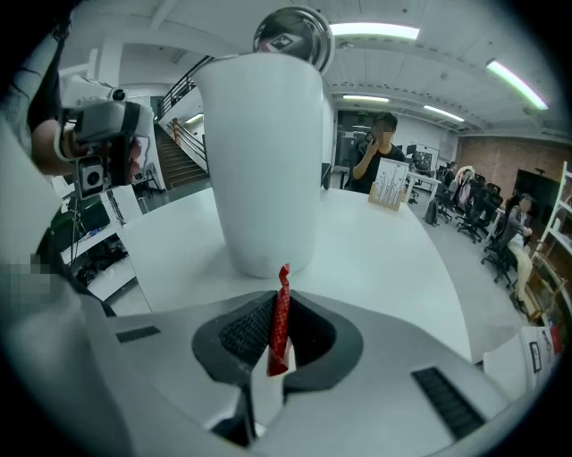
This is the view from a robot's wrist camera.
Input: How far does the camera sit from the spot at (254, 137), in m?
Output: approx. 0.091 meters
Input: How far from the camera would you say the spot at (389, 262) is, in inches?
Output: approx. 7.2 inches
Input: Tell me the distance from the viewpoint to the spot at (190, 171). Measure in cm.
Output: approx. 335.2 centimeters
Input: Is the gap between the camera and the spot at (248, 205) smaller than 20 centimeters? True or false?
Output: true
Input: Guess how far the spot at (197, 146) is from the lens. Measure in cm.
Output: approx. 354.3 centimeters
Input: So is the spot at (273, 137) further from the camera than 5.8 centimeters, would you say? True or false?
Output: true
